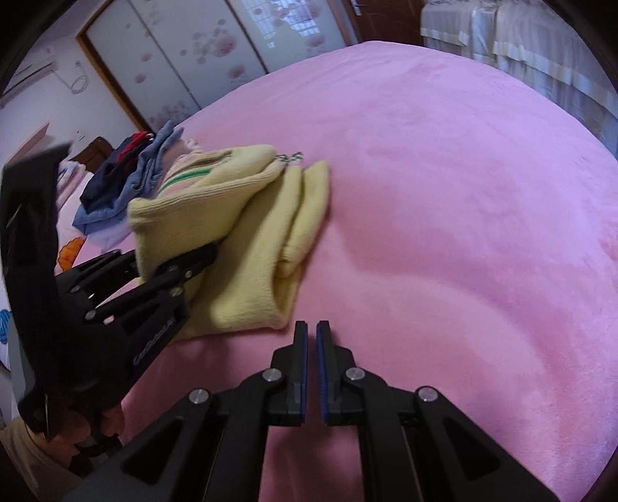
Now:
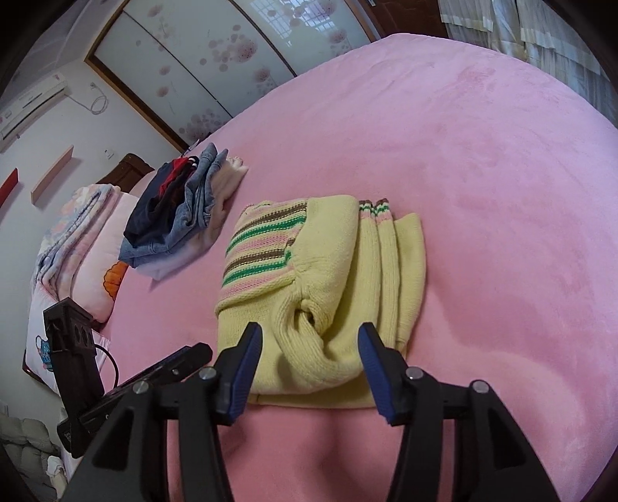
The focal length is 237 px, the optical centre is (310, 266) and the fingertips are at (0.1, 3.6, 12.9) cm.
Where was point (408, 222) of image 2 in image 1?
[317, 168]
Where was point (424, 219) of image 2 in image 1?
[333, 167]
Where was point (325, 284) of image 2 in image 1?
[217, 207]
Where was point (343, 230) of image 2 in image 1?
[249, 164]
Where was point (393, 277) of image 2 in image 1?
[289, 206]
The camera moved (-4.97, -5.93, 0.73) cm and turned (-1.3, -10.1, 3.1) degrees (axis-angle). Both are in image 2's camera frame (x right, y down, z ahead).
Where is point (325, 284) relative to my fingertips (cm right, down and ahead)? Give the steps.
Same point in image 1: (217, 207)
Lens distortion: too large to triangulate
Estimated depth ≈ 15.2 cm
Right of the camera = (x - centre x) × depth / focal length = (325 - 310) × 15.2 / 237 = 1.0 cm
Down from the camera = (y - centre y) × depth / focal length = (284 - 266) × 15.2 / 237 = 1.2 cm
From the fingertips = (right, down, depth) - fingertips = (1.0, 1.2, 15.2) - (0.1, 3.6, 12.9) = (0.9, -2.4, 2.3) cm
If I closed now, would that point be between the fingertips? no
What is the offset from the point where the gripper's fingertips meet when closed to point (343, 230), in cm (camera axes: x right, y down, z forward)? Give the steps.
Same point in image 1: (249, 164)
Lens distortion: too large to triangulate
Estimated depth ≈ 18.0 cm
Right of the camera = (x - centre x) × depth / focal length = (343 - 310) × 18.0 / 237 = 2.5 cm
Down from the camera = (y - centre y) × depth / focal length = (230 - 266) × 18.0 / 237 = -2.7 cm
From the fingertips = (right, down, depth) - fingertips = (2.5, -2.7, 18.0) - (0.1, 3.6, 12.9) = (2.4, -6.3, 5.1) cm
If I closed now, would that point be between the fingertips? no
